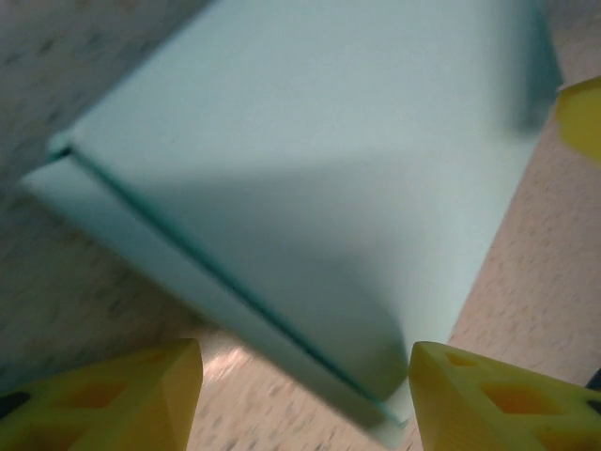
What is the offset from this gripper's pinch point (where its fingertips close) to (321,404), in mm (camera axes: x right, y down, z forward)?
(6, 30, 38)

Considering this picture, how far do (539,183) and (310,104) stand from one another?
0.710 feet

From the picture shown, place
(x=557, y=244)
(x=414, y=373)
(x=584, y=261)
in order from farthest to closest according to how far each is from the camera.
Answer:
(x=584, y=261) → (x=557, y=244) → (x=414, y=373)

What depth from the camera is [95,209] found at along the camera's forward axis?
61 mm

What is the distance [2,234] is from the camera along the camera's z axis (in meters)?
0.076

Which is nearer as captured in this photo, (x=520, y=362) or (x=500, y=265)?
(x=500, y=265)

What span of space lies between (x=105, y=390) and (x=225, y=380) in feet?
0.140

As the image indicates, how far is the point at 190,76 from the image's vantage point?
0.069 meters

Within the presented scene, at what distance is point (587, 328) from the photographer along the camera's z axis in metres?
0.307

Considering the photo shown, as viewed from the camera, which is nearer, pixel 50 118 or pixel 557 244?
pixel 50 118

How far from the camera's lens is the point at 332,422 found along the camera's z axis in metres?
0.135

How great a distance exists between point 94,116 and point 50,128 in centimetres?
2.9

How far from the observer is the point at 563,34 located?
248mm

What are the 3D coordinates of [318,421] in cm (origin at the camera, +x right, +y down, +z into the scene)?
(0.7, 7.1, 13.1)

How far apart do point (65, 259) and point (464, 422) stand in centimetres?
8.9

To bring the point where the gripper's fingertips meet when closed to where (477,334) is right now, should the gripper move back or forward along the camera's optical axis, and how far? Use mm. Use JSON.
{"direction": "forward", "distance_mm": 104}

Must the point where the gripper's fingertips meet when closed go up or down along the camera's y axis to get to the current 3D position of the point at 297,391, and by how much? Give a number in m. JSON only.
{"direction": "down", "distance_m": 0.022}

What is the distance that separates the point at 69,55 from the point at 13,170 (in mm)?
28

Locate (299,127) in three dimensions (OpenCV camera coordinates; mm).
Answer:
(0, -22, 82)

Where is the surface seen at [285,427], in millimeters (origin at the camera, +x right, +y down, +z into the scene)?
(-5, 68, 122)

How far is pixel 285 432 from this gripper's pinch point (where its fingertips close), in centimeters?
4.7

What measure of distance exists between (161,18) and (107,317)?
7.6cm

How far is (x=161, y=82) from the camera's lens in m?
0.066

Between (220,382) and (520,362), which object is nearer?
(220,382)

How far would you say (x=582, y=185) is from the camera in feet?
0.935

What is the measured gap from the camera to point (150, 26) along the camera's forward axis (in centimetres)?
9.1

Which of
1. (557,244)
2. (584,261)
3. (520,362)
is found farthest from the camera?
(584,261)
